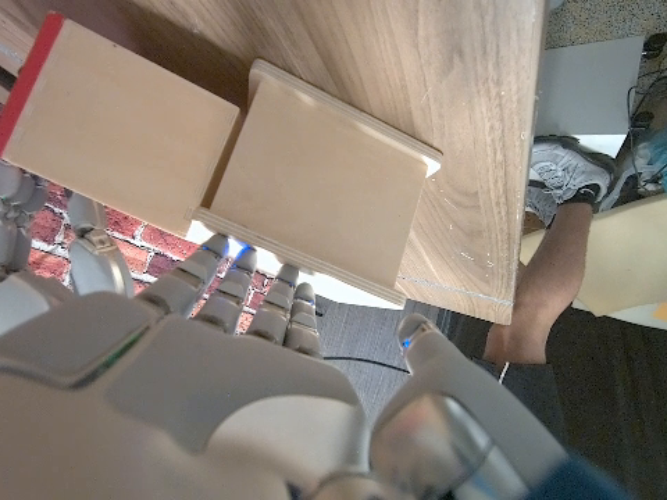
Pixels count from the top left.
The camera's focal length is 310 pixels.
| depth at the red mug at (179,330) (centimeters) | Red mug not found. |
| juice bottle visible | 0. |
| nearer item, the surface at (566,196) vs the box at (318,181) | box at (318,181) |
